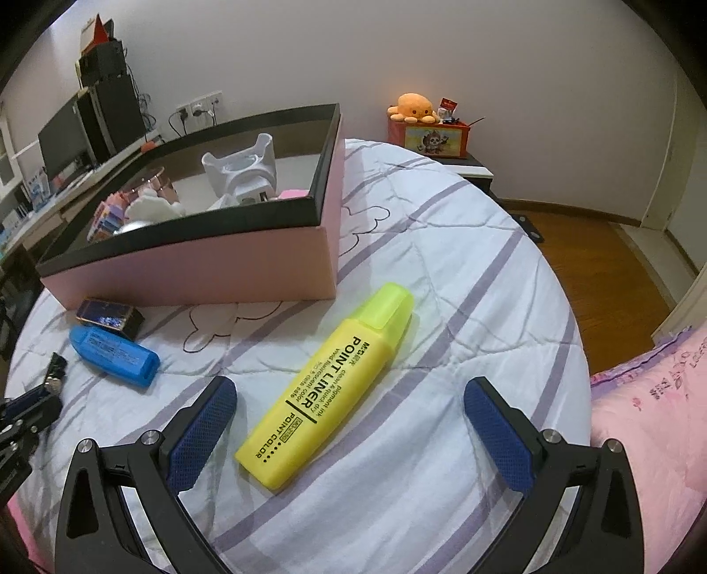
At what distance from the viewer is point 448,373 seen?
0.353ft

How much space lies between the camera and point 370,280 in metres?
0.15

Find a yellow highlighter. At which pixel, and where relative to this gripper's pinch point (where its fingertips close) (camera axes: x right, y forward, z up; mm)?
[331, 388], offset (-7, -33, 5)

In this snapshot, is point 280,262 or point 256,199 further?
point 256,199

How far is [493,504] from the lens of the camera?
0.225 ft

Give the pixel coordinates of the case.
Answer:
(108, 317)

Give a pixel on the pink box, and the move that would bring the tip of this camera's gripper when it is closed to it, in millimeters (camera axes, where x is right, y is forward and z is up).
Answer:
(198, 260), offset (-75, -10, 57)

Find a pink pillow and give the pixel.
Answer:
[654, 420]

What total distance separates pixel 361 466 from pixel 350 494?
0.01 meters

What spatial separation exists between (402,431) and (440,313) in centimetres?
6.0

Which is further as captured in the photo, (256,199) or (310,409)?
(256,199)

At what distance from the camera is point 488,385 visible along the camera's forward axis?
0.293 feet

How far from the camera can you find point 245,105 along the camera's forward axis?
91.5 cm

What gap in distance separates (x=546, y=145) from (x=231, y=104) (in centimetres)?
168.0

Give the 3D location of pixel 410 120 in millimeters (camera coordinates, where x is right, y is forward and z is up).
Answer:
(239, 859, 700)

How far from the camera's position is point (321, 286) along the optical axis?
0.13m

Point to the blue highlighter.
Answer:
(115, 362)

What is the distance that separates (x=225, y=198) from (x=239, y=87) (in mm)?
1187

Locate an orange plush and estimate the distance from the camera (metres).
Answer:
(413, 108), 0.840 metres

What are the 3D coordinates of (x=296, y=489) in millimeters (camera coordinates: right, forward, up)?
(-19, 81, -69)

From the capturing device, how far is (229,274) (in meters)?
0.13

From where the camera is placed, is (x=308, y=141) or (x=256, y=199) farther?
(x=308, y=141)

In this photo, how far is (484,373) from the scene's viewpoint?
10.5 centimetres
